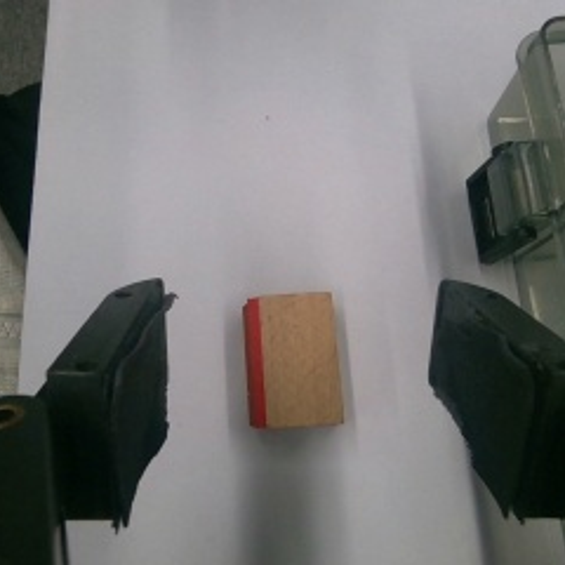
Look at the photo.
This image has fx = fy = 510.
To grasp the small cork-and-red block, what opening width is needed? 0.025 m wide.
